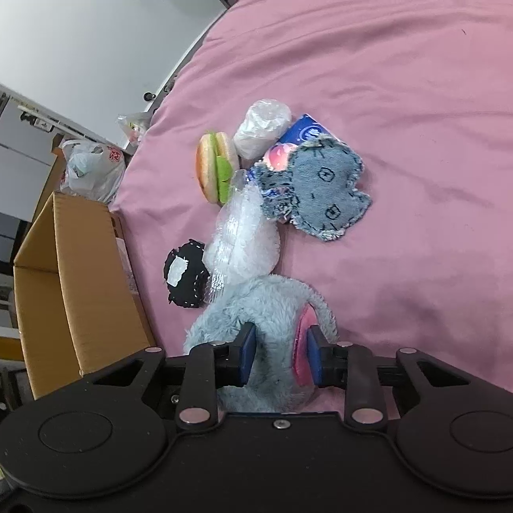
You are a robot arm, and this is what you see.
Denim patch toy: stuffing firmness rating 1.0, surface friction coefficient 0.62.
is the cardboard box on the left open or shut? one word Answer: Open
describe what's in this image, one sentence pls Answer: A black two-fingered gripper is at a fluffy grey-blue plush on a pink sheet, with a denim patch toy, a burger-like toy, a small black stitched item and clear-wrapped items nearby, and a cardboard box to the left.
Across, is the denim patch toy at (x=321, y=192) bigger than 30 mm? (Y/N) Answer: Y.
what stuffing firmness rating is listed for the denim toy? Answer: 1.0 firmness rating
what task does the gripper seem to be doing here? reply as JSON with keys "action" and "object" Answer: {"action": "picking up", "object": "fluffy grey-blue plush"}
